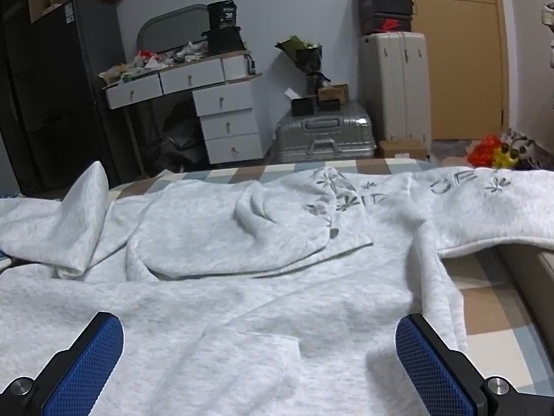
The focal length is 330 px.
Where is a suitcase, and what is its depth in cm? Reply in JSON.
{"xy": [326, 135], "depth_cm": 140.1}
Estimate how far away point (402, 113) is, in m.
1.44
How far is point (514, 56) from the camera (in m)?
1.42
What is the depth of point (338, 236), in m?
0.31
